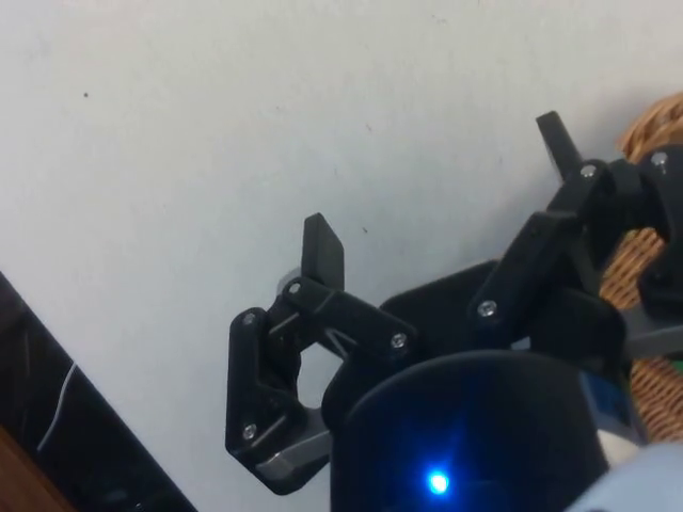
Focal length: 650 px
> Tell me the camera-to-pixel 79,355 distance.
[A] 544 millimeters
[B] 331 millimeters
[A] 544 millimeters
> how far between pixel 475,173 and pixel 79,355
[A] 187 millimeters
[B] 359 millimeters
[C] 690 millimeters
[B] 359 millimeters
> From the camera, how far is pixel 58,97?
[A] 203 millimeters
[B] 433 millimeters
[B] 433 millimeters
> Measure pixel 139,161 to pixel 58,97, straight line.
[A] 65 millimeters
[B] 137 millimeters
[A] 65 millimeters
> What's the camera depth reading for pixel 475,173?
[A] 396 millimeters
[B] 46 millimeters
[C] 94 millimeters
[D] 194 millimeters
[A] 396 millimeters
